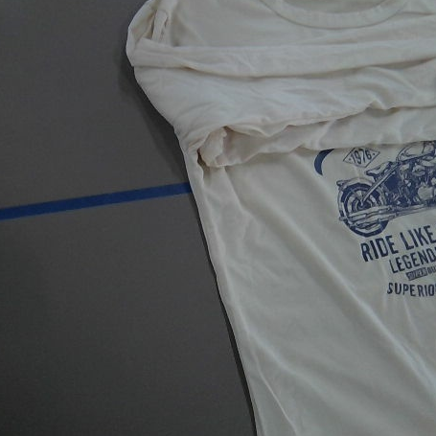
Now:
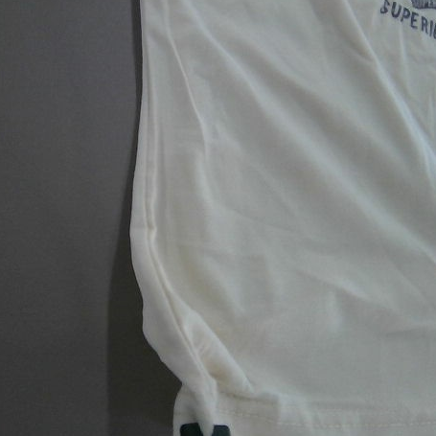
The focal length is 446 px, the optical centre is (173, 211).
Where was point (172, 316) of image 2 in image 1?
out of view
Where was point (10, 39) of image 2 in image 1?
[176, 410]
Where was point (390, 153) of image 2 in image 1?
[417, 400]
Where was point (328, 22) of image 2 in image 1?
[354, 321]
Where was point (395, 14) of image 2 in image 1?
[398, 292]
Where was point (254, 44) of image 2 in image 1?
[311, 356]
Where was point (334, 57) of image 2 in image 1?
[364, 345]
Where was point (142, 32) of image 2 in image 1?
[244, 375]
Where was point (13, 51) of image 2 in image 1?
[180, 417]
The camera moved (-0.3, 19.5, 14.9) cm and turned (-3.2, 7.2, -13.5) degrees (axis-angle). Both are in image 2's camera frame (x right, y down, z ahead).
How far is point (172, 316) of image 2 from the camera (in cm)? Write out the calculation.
Match in image 1: out of view, so can't triangulate
Depth ≈ 17.4 cm
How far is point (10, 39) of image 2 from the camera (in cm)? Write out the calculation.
Match in image 1: (176, 410)
Lens distortion: small
Corrected for the turn = (176, 410) rotated by (3.2, -7.2, 13.5) degrees = (77, 372)
Disparity in y = 372 − 39 = 333 px
Pixels from centre = 372 − 211 = 161 px
Depth = (focal length × move down − pixels from centre × move ahead) ÷ disparity = (446 × 19.5 − 161 × 14.9) ÷ 333 = (8697 − 2398.9) ÷ 333 = 6298.1 ÷ 333 = 18.9 cm
